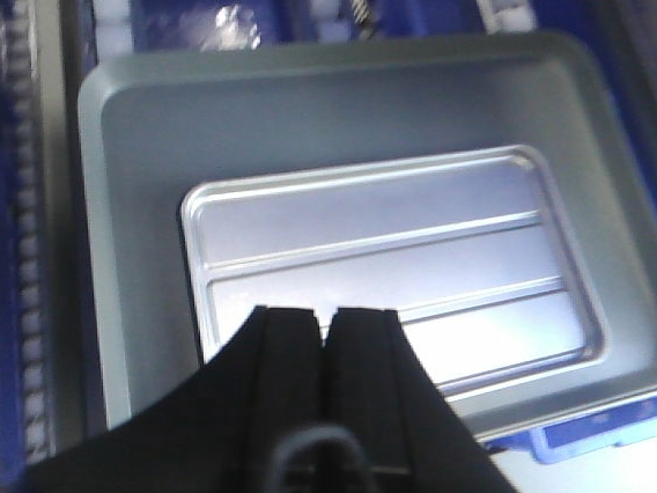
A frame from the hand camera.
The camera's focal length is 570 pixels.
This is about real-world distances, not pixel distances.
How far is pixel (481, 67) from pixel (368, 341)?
34.0 cm

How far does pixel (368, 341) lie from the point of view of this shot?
9.7 cm

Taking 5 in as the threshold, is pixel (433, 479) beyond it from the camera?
no

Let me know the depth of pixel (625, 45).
43.9 cm

